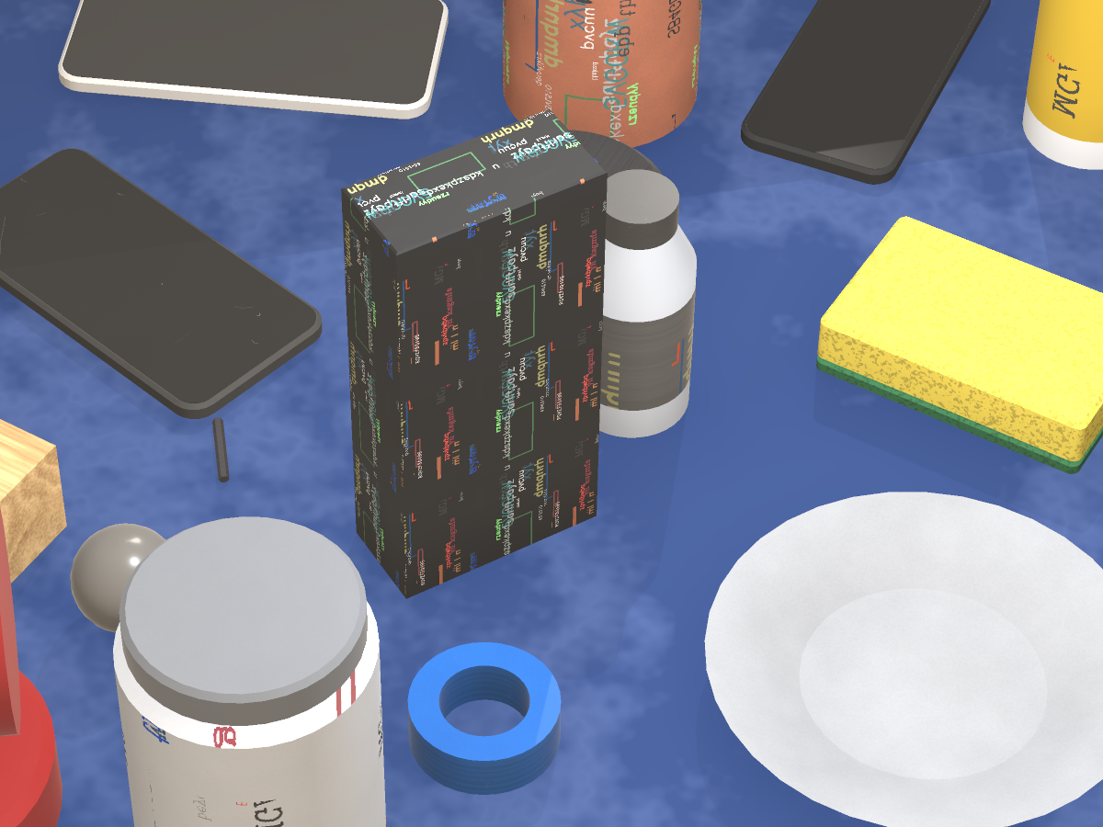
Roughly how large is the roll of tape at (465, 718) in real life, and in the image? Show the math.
Real size ≈ 5.3 cm
Edges: (408, 718), (560, 718)
Size in the image = 560 − 408 = 152 px
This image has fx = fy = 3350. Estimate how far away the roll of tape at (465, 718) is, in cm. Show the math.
Distance from the camera = focal length × real size / size in the image = 3350 × 5.3 / 152 = 116.8 cm
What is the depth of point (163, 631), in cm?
103.9
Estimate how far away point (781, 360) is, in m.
1.322
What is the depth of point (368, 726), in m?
1.066
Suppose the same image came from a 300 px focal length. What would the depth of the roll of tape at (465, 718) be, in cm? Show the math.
Distance from the camera = focal length × real size / size in the image = 300 × 5.3 / 152 = 10.5 cm
